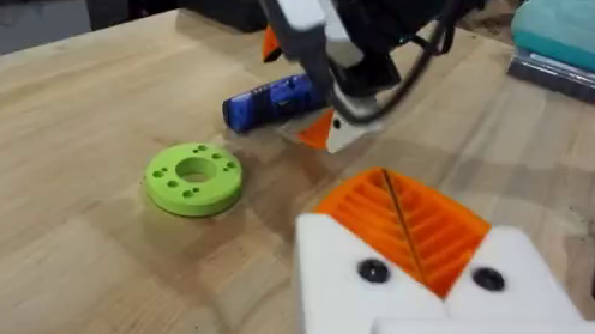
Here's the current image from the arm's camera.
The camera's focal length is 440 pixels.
(1) Tell me the distance from the viewpoint to point 120,205. Answer in mm.
Solution: approx. 379 mm
(2) How far away from the viewer does point 556,202 sit, in mm?
Solution: approx. 485 mm
(3) what is distance between point 343,13 and point 67,84
Answer in mm.
Solution: approx. 353 mm
(4) How far off is point 36,269 from point 130,225, in mm?
Solution: approx. 75 mm
(5) Quick check: how far is point 556,202 from point 120,205, in mm?
Solution: approx. 448 mm
